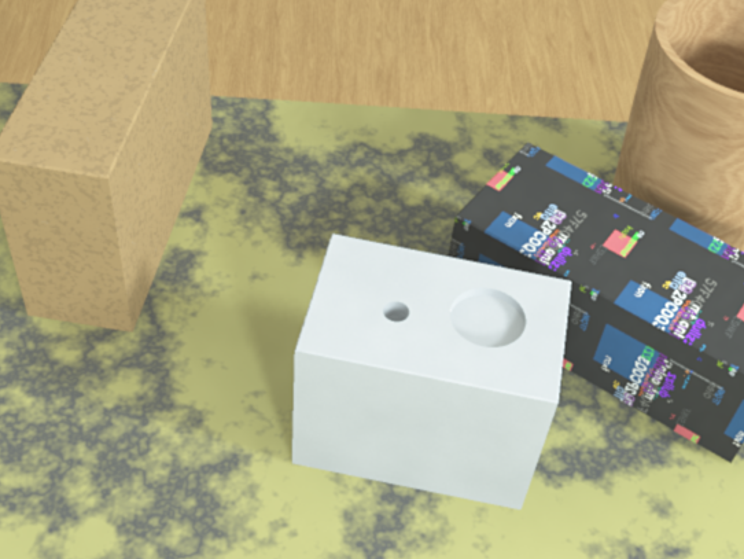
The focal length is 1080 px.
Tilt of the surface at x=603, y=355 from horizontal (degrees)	90 deg
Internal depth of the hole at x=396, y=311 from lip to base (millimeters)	8 mm
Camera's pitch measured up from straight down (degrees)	42 deg
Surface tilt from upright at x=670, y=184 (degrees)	3 deg
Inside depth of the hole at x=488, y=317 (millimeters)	4 mm
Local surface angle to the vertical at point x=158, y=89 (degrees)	1 deg
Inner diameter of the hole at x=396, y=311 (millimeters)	10 mm
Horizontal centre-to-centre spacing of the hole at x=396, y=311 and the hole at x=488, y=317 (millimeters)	33 mm
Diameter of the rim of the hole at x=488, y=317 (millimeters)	28 mm
